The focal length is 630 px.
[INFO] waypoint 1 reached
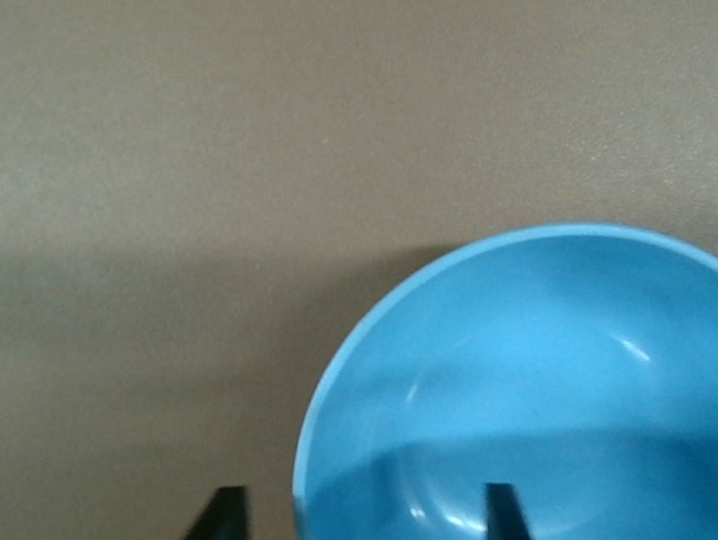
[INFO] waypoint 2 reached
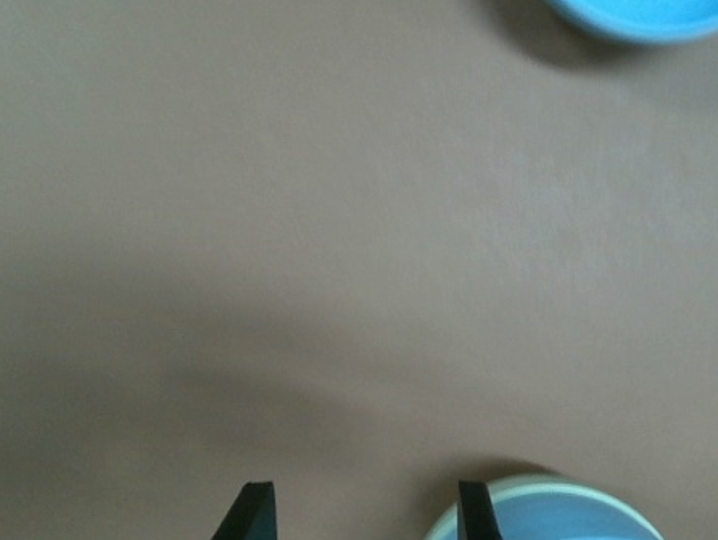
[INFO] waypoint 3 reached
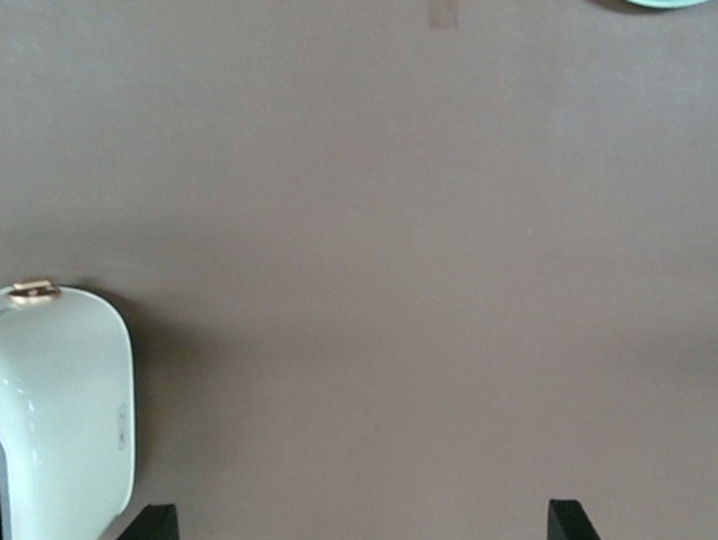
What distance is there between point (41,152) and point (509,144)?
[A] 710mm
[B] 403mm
B
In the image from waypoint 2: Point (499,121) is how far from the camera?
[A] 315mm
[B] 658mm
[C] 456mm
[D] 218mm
A
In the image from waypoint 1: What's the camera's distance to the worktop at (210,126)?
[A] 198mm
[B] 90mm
A
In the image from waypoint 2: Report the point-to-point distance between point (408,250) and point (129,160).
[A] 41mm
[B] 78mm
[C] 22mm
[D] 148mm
D
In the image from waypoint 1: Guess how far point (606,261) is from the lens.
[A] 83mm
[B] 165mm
B
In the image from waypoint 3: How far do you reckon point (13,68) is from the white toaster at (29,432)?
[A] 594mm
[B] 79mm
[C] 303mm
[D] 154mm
C
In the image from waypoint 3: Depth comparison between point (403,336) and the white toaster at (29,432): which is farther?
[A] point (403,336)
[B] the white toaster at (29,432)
A
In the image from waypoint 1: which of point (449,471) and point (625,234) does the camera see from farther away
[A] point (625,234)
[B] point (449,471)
B
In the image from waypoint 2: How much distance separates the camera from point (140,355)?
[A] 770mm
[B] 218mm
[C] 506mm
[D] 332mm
D
